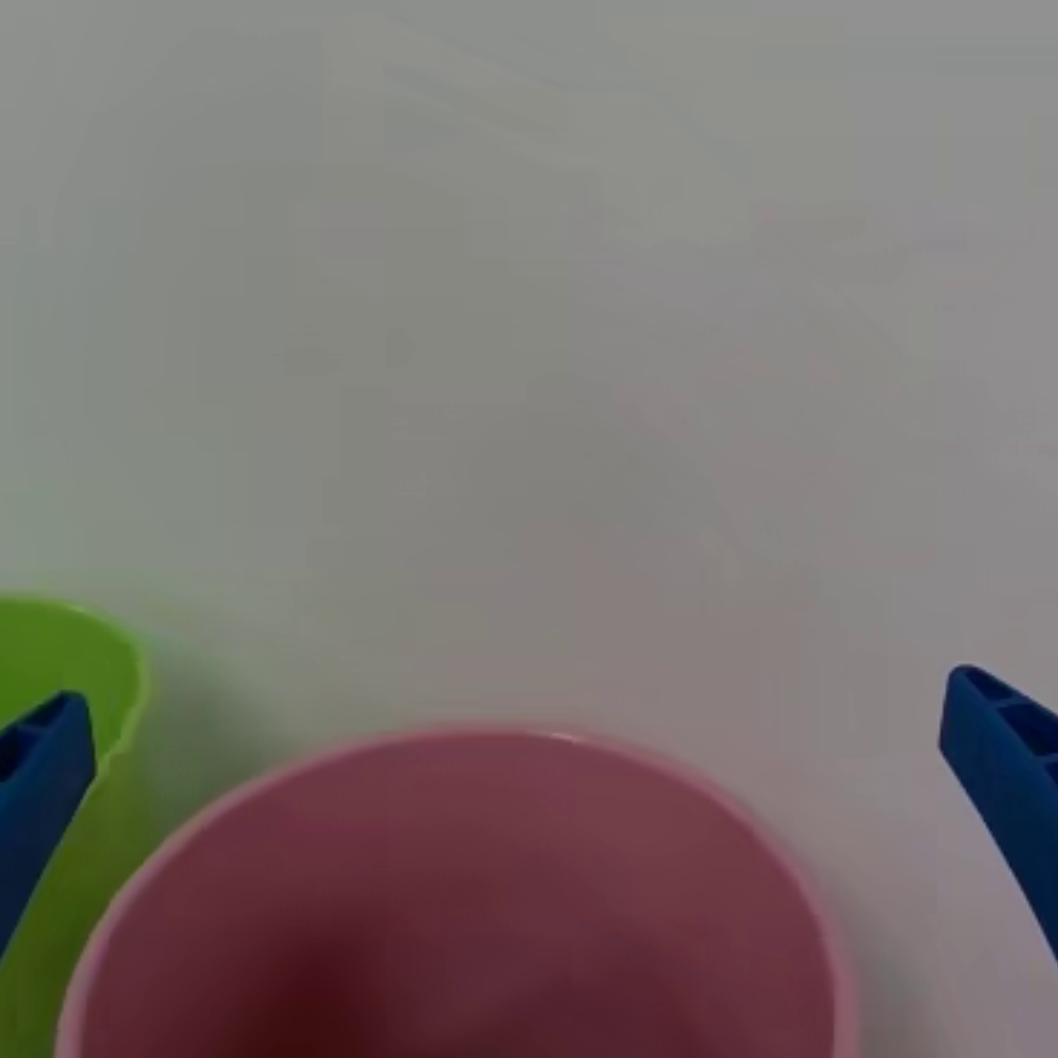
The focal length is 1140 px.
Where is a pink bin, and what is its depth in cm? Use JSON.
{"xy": [449, 987], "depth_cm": 33.0}
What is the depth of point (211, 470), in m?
0.385
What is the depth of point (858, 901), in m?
0.324
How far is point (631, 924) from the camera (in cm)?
31.1
